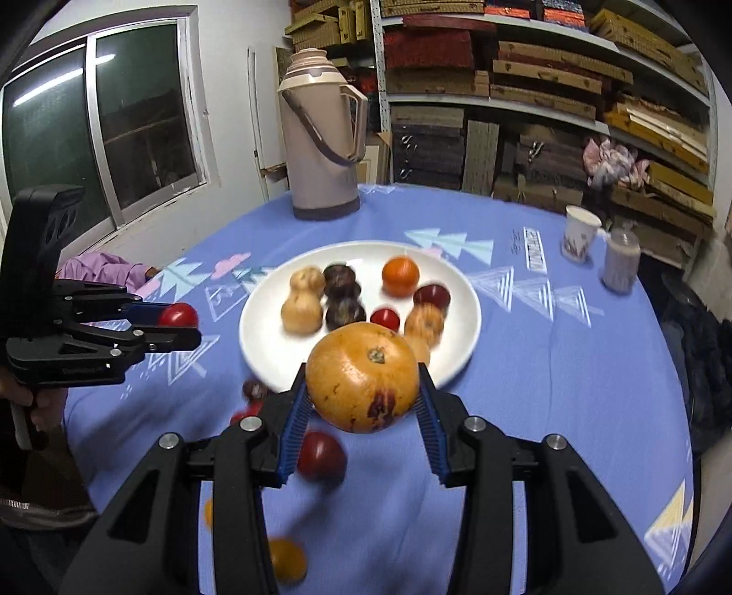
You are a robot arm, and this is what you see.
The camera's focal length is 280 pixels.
Query: Assuming identical actual sizes, which would cover fewer pixels: the larger yellow-orange fruit @ (x=362, y=382) or the beige thermos jug?
Result: the beige thermos jug
Query: Suppose the larger yellow-orange fruit @ (x=362, y=382) is pushed on its left side, camera view. Does it slide toward the paper cup?
Result: yes
Query: Would 'it's to the right of the paper cup' be a correct hint for locating the beige thermos jug in this photo?
Result: no
Query: If the photo were read like a map with north at the top, which of the larger yellow-orange fruit @ (x=362, y=382) or the paper cup would be further north?
Result: the paper cup
Query: Is the sign of range_to(the beige thermos jug) minus range_to(the larger yellow-orange fruit @ (x=362, y=382)) positive or negative?
Result: positive
